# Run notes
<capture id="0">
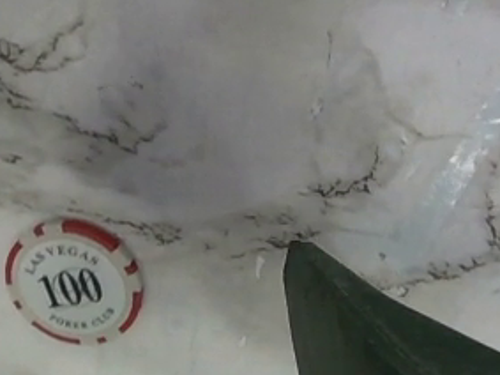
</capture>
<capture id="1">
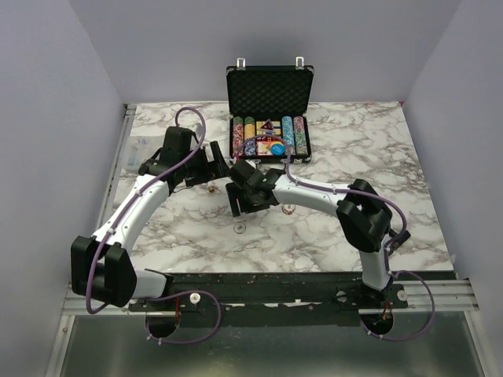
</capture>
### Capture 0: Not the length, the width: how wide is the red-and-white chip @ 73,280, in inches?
1.6

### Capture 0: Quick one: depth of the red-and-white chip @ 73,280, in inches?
7.8

